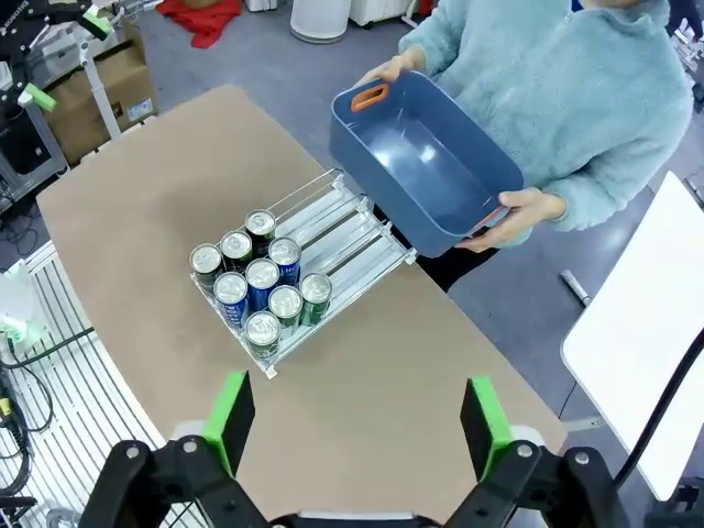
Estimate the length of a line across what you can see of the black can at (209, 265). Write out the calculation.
True size ≈ 5.0 cm
Opposite edges: (195, 273), (223, 259)
Apparent size = √((223 − 195)² + (273 − 259)²) = 31 px
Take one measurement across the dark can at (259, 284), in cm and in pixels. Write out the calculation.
True size ≈ 4.2 cm
Opposite edges: (249, 286), (276, 283)
Apparent size = √((276 − 249)² + (286 − 283)²) = 27 px
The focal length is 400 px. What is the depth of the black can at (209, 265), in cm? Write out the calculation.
Depth = focal length × true size ÷ apparent size = 400 × 5.0 ÷ 31 = 64.5 cm
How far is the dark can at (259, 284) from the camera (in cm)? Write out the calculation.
Depth = focal length × true size ÷ apparent size = 400 × 4.2 ÷ 27 = 62.2 cm
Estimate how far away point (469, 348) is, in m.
0.759
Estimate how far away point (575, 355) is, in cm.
80.1
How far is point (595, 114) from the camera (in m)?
0.495
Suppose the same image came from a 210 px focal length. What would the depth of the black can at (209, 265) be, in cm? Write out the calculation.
Depth = focal length × true size ÷ apparent size = 210 × 5.0 ÷ 31 = 33.9 cm
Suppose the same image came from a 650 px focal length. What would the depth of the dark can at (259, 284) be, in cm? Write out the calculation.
Depth = focal length × true size ÷ apparent size = 650 × 4.2 ÷ 27 = 101.1 cm
